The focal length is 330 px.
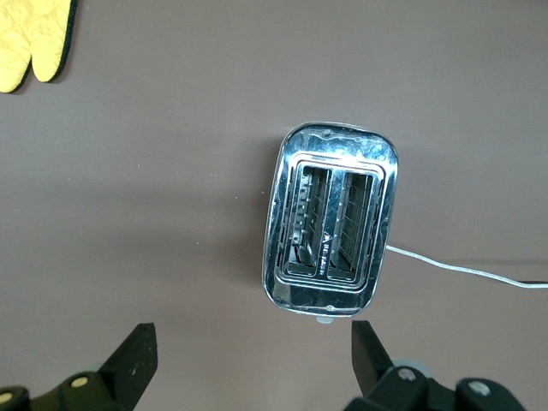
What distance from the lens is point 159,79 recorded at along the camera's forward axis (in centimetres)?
56.9

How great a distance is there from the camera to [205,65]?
567mm

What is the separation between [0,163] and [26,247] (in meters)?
0.156

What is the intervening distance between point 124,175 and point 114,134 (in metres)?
0.073

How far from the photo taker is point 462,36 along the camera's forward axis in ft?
1.844

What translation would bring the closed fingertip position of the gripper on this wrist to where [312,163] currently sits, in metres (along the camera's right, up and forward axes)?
(0.056, 0.113, 0.242)

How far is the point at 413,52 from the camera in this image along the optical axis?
0.565 m

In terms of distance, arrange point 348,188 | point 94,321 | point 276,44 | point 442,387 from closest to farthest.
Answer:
1. point 442,387
2. point 348,188
3. point 276,44
4. point 94,321

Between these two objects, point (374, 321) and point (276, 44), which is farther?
point (374, 321)

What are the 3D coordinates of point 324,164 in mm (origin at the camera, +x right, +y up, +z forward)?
(59, 52, 406)

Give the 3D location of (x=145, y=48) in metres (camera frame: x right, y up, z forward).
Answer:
(-0.224, 0.272, 0.563)

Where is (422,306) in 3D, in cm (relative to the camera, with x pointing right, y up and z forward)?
(27.7, -18.9, 62.3)

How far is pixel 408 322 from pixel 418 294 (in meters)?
0.058

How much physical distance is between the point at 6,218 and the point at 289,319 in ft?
1.807

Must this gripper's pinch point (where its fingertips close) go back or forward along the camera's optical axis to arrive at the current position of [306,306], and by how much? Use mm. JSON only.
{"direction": "forward", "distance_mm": 271}

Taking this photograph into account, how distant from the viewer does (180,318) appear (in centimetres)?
62.3

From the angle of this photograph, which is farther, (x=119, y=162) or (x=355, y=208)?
(x=119, y=162)

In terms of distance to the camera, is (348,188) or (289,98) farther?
(289,98)

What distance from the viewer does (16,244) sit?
1.975 feet

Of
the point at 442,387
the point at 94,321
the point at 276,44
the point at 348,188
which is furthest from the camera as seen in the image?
the point at 94,321

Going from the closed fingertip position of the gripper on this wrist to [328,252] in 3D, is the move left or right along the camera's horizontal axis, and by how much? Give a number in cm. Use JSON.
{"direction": "right", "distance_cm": 7.8}

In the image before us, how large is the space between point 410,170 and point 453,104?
13.5 cm

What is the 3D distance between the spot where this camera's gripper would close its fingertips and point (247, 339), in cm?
50.6

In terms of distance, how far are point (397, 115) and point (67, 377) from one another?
0.792 metres

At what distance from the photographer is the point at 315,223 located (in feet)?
1.448

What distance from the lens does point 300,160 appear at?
407 millimetres

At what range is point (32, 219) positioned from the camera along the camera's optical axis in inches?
23.44
